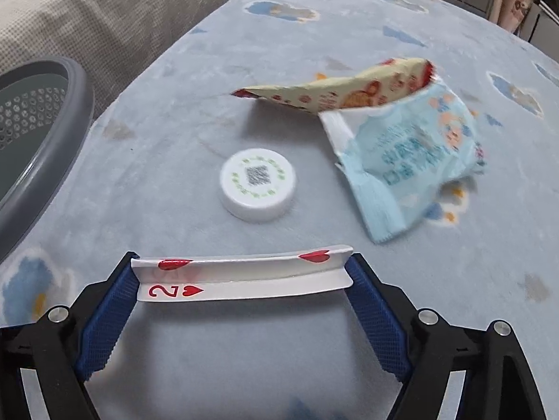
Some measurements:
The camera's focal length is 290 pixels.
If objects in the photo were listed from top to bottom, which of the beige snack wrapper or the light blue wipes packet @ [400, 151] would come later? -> the light blue wipes packet
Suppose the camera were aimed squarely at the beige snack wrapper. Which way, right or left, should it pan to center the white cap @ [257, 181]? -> left
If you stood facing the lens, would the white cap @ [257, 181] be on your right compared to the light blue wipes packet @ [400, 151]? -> yes
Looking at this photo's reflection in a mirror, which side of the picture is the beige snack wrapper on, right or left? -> left
